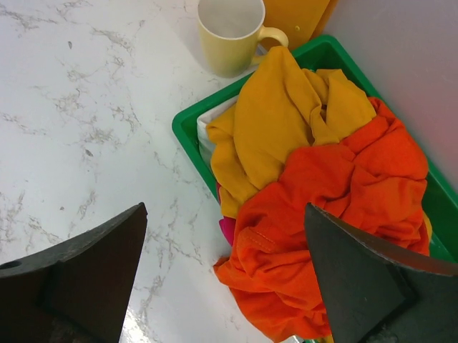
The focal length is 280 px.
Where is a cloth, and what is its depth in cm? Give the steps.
Pixel: (290, 107)
Opposite edges: (211, 163), (340, 70)
Apparent size = sqrt((340 - 211)^2 + (163 - 70)^2) = 159 px
True size: about 18.7 cm
Depth = focal length * true size / apparent size = 280 * 18.7 / 159 = 32.9 cm
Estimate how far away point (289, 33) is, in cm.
38.4
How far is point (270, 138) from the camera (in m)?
0.299
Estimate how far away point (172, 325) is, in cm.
34.3
